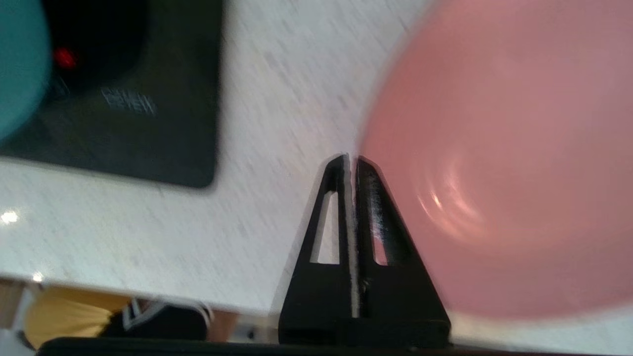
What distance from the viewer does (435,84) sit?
5.82 inches

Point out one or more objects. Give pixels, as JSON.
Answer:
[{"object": "teal bowl", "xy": [19, 64]}]

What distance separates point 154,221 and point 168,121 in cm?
6.5

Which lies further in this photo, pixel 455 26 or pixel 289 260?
pixel 289 260

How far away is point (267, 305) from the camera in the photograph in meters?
0.215

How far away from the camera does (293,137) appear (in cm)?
16.0

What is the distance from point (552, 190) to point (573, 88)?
53 millimetres

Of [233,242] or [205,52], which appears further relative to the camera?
[233,242]

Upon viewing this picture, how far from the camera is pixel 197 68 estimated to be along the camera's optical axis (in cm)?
14.0

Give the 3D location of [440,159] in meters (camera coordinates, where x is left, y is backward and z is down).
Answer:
(-0.062, -0.164, -0.011)

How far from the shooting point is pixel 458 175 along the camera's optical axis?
0.167m

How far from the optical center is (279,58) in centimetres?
14.2

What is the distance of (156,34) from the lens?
135 millimetres

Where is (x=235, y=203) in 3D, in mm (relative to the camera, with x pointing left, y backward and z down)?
(46, -178, 13)

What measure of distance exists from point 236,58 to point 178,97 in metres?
0.032

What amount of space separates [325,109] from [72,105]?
0.118 meters

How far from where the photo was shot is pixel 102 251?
192mm
